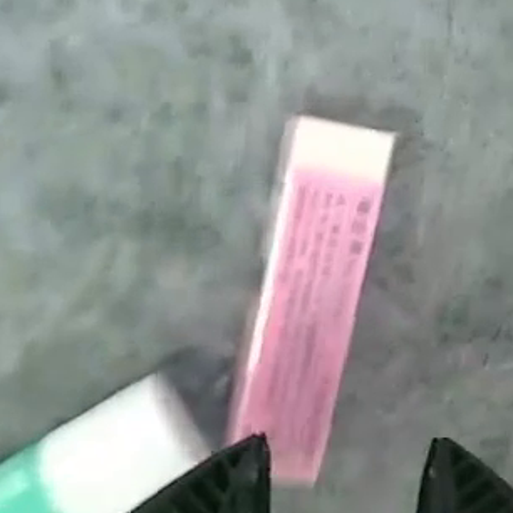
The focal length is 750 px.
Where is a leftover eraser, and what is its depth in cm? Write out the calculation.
Position in the image: (327, 285)
Edge pixels: (260, 293), (355, 312)
Size in pixels = sqrt((355 - 260)^2 + (312 - 293)^2) = 97 px
True size ≈ 1.6 cm
Distance from the camera = focal length * true size / size in pixels = 750 * 1.6 / 97 = 12.4 cm
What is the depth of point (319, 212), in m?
0.122
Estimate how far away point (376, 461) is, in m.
0.150
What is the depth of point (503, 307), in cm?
14.5
